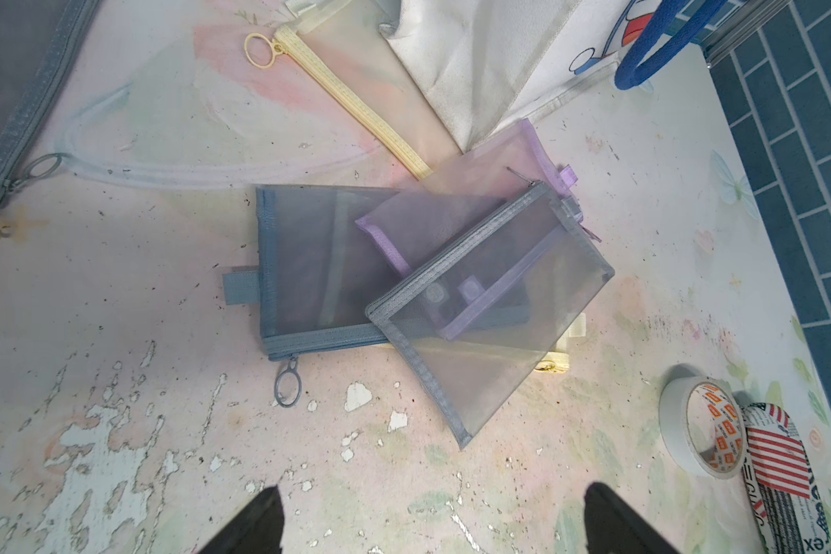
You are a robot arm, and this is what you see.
[request] In the camera image, the grey pouch @ (470, 348) is present on which side of the tape roll @ (688, 393): left or right?
[reply] Left
[request] Suppose a toss meant for the grey pouch @ (470, 348) hit the tape roll @ (688, 393) instead. Did it go wide to the right or left of the target, as seen by the camera?
[reply] Right
